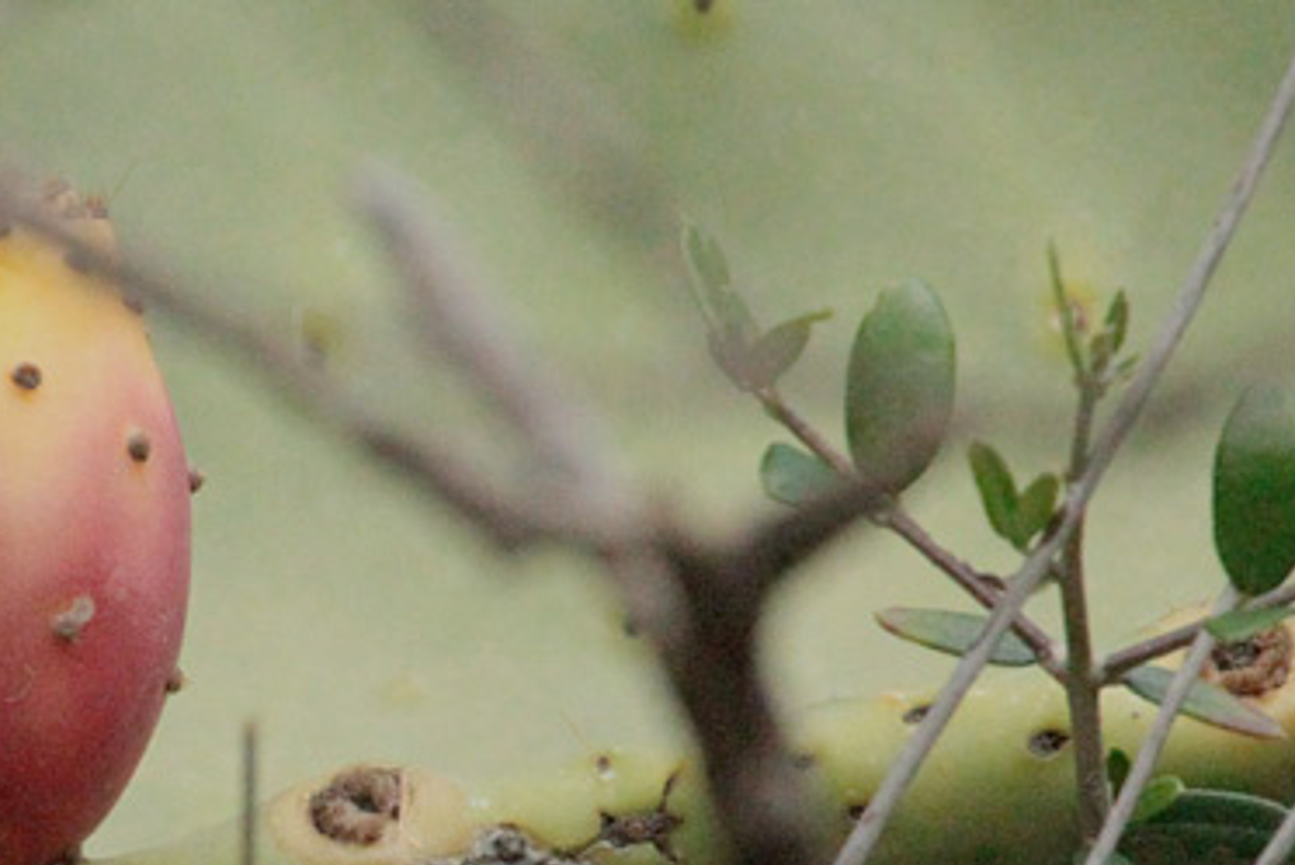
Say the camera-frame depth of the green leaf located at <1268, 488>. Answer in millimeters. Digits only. 381
